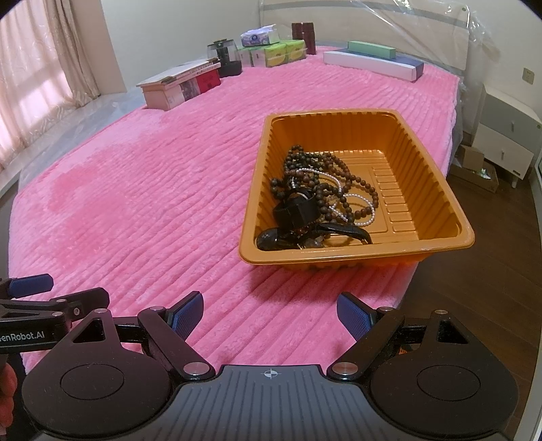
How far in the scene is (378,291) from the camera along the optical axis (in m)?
0.218

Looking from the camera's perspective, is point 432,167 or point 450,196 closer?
point 450,196

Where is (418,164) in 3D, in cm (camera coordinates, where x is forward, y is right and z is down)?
(25.4, 17.3, -8.3)

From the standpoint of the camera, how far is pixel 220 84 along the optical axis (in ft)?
2.364

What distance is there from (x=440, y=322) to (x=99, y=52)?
1928mm

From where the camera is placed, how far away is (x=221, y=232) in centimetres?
28.8

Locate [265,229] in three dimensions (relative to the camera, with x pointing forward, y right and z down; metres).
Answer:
(0.233, -0.006, -0.005)

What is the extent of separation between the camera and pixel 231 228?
0.290m

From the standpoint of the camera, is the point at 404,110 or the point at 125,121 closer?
the point at 404,110

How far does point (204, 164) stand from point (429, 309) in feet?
2.679

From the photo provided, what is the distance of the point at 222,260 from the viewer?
0.262m

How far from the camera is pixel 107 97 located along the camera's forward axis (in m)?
1.190

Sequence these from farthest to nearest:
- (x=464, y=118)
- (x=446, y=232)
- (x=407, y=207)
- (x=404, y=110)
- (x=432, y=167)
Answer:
(x=464, y=118) > (x=404, y=110) > (x=407, y=207) > (x=432, y=167) > (x=446, y=232)

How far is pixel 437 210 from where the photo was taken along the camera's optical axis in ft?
0.706

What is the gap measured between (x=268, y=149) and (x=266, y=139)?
0.91 inches

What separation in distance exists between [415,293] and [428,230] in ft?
2.190

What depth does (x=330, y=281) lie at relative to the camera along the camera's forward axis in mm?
232

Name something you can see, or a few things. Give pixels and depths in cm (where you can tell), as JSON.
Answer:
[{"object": "thin pearl string", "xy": [359, 207]}, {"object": "orange plastic tray", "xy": [434, 190], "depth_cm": 22.2}, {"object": "nightstand", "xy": [508, 136]}, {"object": "dark glass jar", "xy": [225, 59]}]
